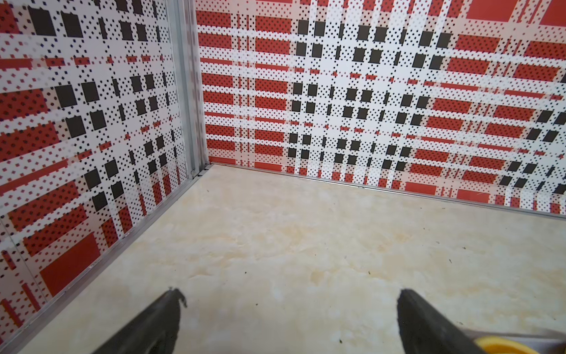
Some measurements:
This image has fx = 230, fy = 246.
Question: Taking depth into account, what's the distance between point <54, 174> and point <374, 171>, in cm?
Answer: 54.5 cm

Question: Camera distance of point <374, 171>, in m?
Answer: 0.529 m

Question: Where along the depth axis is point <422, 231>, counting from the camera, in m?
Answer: 0.371 m

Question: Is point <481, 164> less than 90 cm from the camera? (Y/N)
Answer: Y

